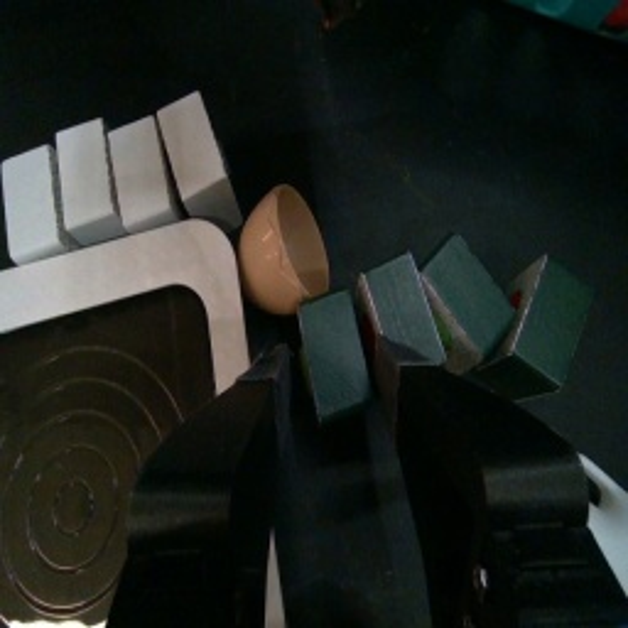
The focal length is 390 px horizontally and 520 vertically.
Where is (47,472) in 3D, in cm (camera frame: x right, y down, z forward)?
(-9.8, 4.4, 14.1)

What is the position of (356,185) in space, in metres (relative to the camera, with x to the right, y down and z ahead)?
(0.020, -0.045, 0.178)

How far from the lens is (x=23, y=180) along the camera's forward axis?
154 mm

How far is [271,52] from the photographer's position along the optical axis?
0.654ft

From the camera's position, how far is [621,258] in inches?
6.56

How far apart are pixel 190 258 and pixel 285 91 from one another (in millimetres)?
87

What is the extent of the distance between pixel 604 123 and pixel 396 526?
174 millimetres

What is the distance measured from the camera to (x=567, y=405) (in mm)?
151

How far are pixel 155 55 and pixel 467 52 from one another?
16.2cm

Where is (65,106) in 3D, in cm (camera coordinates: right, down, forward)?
(-12.6, -8.0, 19.4)

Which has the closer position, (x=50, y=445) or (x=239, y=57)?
(x=50, y=445)

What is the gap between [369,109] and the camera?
189 mm

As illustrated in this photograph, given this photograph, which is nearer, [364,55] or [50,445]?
[50,445]

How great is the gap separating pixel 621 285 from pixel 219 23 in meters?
0.217

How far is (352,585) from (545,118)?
182 mm

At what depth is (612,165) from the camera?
0.178m

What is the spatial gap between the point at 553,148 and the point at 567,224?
0.031m

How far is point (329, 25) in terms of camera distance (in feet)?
0.663

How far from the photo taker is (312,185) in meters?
0.179

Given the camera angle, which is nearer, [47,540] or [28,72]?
[47,540]

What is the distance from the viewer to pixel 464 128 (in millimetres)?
185
